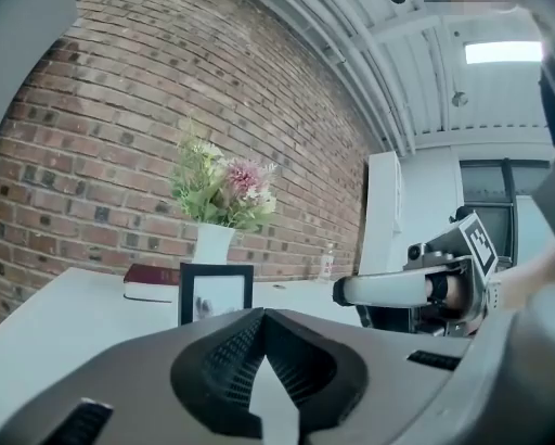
Query: Less than 20 cm between the lens and the dark red book @ (151, 282)? Return a boolean.
Result: false
Query: Of the surface at (134, 240) and the surface at (378, 131), which sits deeper in the scene?
Result: surface at (378, 131)
Query: From where the camera sits, does the surface at (248, 117) lie nearer than the surface at (346, 159)? Return a boolean.
Result: true
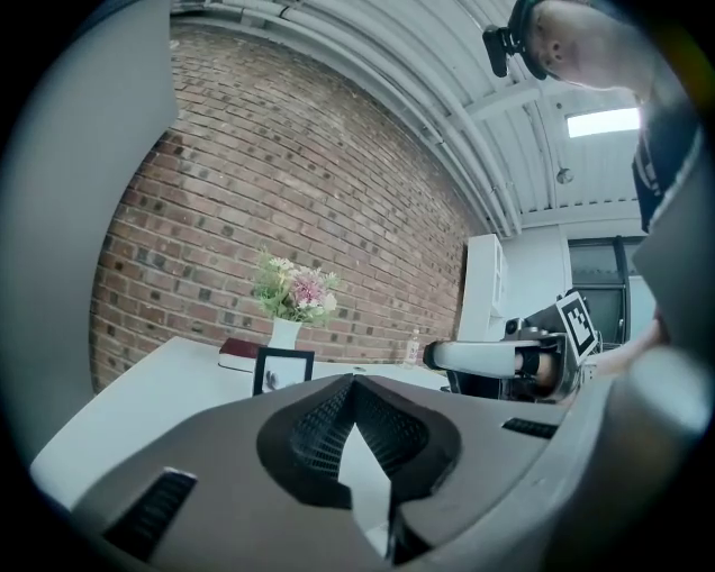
Query: Less than 200 cm between the lens and the surface at (324, 215)? Return a boolean.
Result: true
Query: Of the red book @ (240, 355) and the surface at (358, 323), which sits deeper in the scene?
Result: surface at (358, 323)
Query: From where the camera sits, does the surface at (503, 260) lie nearer than the surface at (308, 355)? Return a boolean.
Result: false
